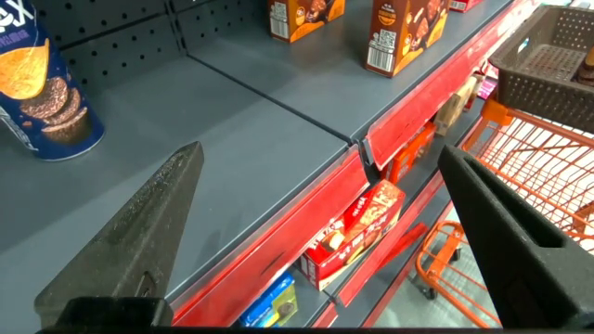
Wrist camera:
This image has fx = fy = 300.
Input: Find the distance between point x=90, y=184 and the camera. Report lengths in centimeters.
Output: Estimated at 28.0 centimetres.
Input: Find the distance between point x=153, y=228 and the camera. Report lengths in centimeters.
Output: Estimated at 8.2 centimetres.
Input: Find the distance between point x=530, y=314 and the camera. Report lengths in centimeters.
Output: Estimated at 7.5 centimetres.
Input: Find the distance between point x=32, y=22 and the camera. Report lengths in centimeters.
Output: Estimated at 23.8 centimetres.
Input: Find the distance between point x=131, y=223 and the camera. Report lengths in centimeters.
Output: Estimated at 8.2 centimetres.
Input: Find the distance between point x=131, y=96 and the camera. Report lengths in centimeters.
Output: Estimated at 36.2 centimetres.
Input: what depth is point x=562, y=51 at
Report lengths in centimeters.
Output: Its depth is about 65.3 centimetres.
